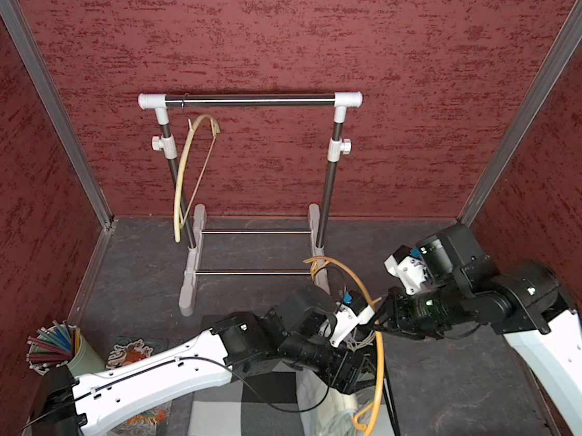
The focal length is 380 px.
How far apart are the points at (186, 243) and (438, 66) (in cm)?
78.0
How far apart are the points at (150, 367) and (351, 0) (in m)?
0.803
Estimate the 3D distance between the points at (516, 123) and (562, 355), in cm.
81.1
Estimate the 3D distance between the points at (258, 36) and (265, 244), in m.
0.564
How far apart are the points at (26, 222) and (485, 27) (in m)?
1.119
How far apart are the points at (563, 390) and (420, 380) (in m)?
0.518
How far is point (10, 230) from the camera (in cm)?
81.4
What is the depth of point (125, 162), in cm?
110.4
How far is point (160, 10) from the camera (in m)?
0.793
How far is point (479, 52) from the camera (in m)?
0.867
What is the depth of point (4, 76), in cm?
79.4
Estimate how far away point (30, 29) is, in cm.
82.9
